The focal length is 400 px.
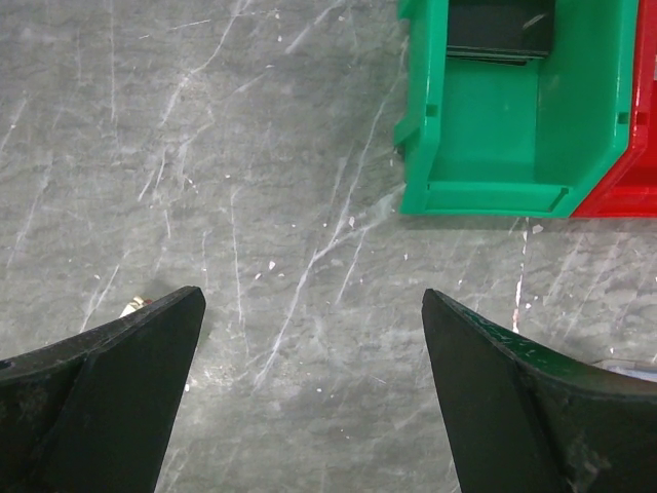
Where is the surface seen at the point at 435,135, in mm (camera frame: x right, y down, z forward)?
(60, -63, 222)

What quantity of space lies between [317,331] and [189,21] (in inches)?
9.50

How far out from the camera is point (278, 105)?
0.950 ft

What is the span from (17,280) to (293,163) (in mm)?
215

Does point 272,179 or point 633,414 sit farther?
point 272,179

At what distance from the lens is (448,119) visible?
298 mm

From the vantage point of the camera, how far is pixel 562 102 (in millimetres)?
274

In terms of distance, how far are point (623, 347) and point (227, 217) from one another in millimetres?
329

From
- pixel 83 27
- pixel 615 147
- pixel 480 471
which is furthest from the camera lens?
pixel 83 27

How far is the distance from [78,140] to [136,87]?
55 millimetres

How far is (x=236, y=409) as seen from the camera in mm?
303

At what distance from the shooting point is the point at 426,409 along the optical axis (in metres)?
0.31

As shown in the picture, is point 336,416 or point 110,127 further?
point 336,416

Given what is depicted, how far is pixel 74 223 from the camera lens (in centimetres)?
28.6

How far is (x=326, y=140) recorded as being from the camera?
11.57 inches

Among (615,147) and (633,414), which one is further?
(615,147)

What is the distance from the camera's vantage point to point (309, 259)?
299 mm

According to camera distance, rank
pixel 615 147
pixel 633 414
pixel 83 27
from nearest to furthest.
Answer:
pixel 633 414 → pixel 615 147 → pixel 83 27

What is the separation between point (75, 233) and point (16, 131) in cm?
8.0

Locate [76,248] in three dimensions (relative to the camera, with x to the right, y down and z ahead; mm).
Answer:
(-181, -1, 287)

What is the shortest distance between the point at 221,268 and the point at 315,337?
87 mm

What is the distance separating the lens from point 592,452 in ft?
0.20

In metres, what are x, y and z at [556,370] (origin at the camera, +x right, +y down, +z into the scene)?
(0.045, 0.024, 0.079)
